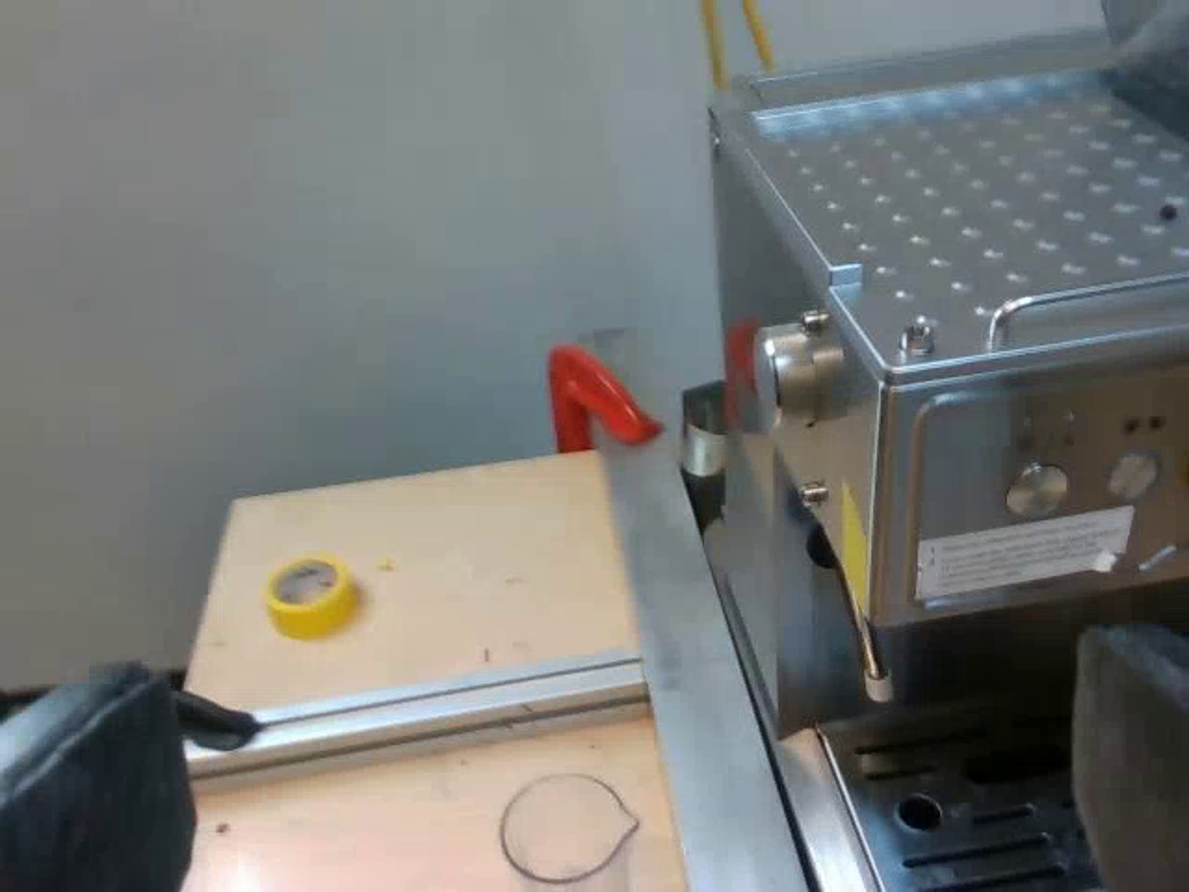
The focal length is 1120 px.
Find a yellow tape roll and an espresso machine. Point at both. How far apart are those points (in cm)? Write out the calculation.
Yellow tape roll: at (311, 599), depth ≈ 73.0 cm
Espresso machine: at (955, 227), depth ≈ 37.9 cm
Gap across the image ≈ 34.9 cm
Depth gap = 73.0 - 37.9 = 35.1 cm
Straight-line distance = √(gap across the image² + depth gap²) = √(34.9² + 35.1²) = 49.5 cm
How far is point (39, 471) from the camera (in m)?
0.930
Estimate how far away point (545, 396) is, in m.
0.947
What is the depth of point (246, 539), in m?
0.825
